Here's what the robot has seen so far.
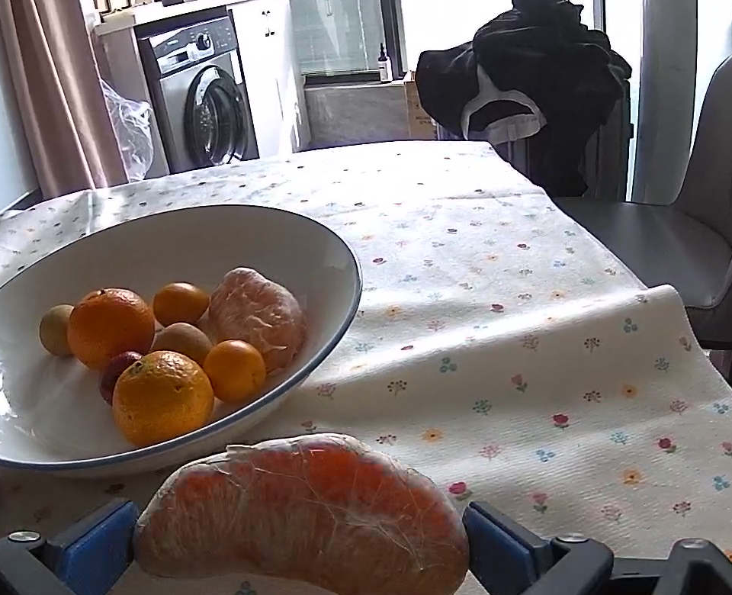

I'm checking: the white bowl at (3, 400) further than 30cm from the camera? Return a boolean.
false
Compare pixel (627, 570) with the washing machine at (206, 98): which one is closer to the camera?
pixel (627, 570)
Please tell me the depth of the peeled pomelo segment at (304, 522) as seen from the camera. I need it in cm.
about 12.1cm
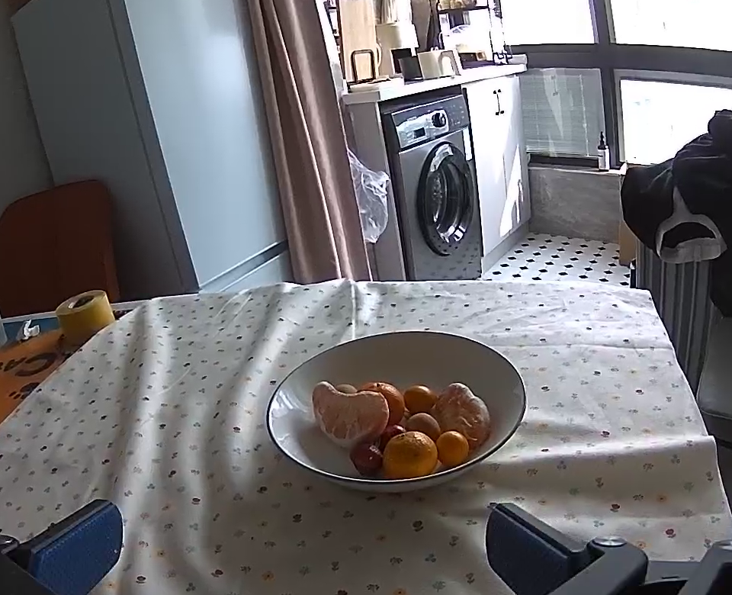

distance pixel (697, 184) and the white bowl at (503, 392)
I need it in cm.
about 98.4cm
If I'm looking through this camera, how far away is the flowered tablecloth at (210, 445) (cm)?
about 47.5cm
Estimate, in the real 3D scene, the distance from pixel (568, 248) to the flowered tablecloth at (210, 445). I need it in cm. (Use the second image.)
about 258.6cm
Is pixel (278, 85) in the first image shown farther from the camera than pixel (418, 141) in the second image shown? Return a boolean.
true
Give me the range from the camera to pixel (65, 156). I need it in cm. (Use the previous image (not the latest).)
about 115.1cm
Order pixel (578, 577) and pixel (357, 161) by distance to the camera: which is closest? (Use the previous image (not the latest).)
pixel (578, 577)
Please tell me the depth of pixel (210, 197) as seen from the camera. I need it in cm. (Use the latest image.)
about 129.8cm
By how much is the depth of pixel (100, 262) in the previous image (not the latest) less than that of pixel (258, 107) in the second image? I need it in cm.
108.2cm
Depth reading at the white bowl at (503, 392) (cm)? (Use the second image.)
about 45.1cm
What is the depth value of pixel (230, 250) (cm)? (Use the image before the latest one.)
about 31.3cm
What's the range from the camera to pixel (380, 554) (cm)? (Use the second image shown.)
about 34.6cm
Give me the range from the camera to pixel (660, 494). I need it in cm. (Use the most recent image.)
about 35.0cm
